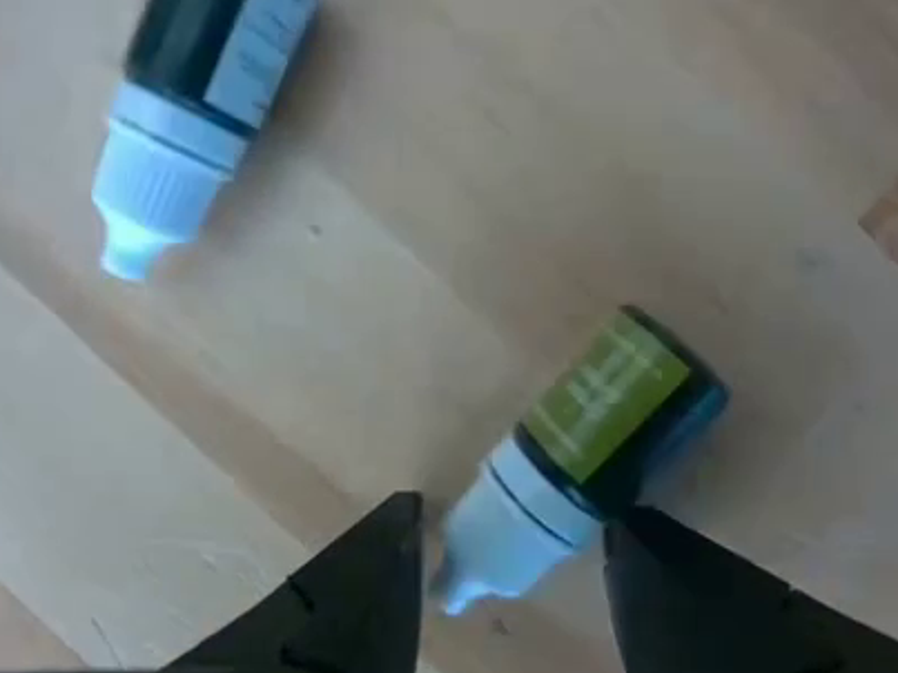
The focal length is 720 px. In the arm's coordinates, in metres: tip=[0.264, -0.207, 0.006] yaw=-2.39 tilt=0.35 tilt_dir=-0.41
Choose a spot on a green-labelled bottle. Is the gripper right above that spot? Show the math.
Green-labelled bottle: pixel (602, 417)
Spot straight below the gripper: (521, 529)
Offset right in the image ≈ 0.011 m
Offset up in the image ≈ 0.018 m
Image right, in the arm's axes = (cos(yaw), sin(yaw)) = (cos(-2.39), sin(-2.39)) = (-0.731, -0.683)
Image up, in the arm's axes = (-sin(yaw), cos(yaw)) = (0.683, -0.731)
Move = offset right * image right + offset up * image up = 0.011 * (-0.731, -0.683) + 0.018 * (0.683, -0.731) = (0.004, -0.021) m
Target = tip + move = (0.264, -0.207) + (0.004, -0.021) = (0.268, -0.228) m
Distance to move = sqrt(0.004^2 + (-0.021)^2) = 0.021 m
Lined up (within 0.02 m)? 0.021 >= 0.02, so no
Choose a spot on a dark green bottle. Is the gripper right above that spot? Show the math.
Dark green bottle: pixel (192, 94)
Spot straight below the gripper: (521, 529)
Offset right in the image ≈ -0.043 m
Offset up in the image ≈ 0.062 m
Image right, in the arm's axes = (cos(yaw), sin(yaw)) = (cos(-2.39), sin(-2.39)) = (-0.731, -0.683)
Image up, in the arm's axes = (-sin(yaw), cos(yaw)) = (0.683, -0.731)
Move = offset right * image right + offset up * image up = -0.043 * (-0.731, -0.683) + 0.062 * (0.683, -0.731) = (0.074, -0.016) m
Target = tip + move = (0.264, -0.207) + (0.074, -0.016) = (0.338, -0.223) m
Distance to move = sqrt(0.074^2 + (-0.016)^2) = 0.076 m
Lined up (within 0.02 m)? 0.076 >= 0.02, so no
